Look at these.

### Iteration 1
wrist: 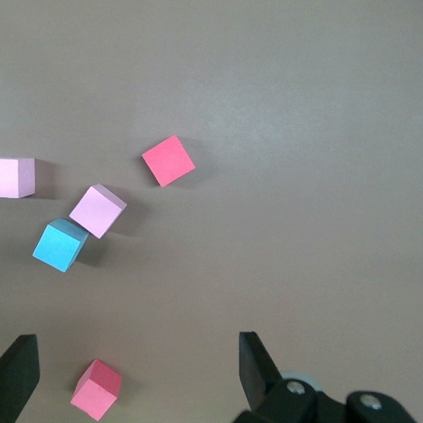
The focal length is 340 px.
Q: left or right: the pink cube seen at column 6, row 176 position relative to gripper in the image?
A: left

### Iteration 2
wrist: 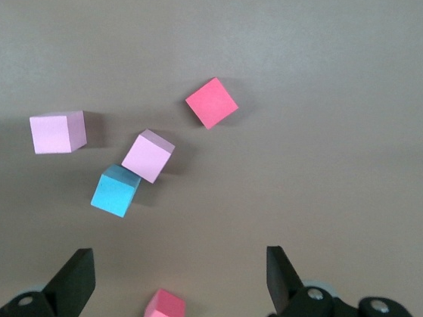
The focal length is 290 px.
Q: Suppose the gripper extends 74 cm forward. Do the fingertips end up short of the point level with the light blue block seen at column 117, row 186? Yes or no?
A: No.
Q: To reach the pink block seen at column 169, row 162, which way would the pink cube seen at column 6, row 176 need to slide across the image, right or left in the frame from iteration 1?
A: right
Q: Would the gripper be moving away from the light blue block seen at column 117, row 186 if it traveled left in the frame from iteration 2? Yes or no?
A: No.

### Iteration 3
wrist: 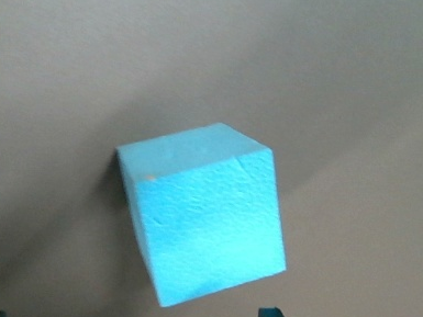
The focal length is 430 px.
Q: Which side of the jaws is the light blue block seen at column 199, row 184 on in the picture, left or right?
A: right
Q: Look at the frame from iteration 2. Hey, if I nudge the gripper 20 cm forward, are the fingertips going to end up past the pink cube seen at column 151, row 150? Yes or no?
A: No.
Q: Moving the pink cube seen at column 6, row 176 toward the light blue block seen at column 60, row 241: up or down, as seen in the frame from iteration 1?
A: down
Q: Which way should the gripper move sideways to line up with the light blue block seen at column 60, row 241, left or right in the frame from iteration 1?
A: left
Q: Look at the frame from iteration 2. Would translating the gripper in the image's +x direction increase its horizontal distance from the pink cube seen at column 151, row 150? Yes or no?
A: Yes.
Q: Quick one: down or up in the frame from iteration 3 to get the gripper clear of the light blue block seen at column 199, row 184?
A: down
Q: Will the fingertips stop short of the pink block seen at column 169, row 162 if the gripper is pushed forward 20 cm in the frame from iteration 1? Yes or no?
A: Yes.
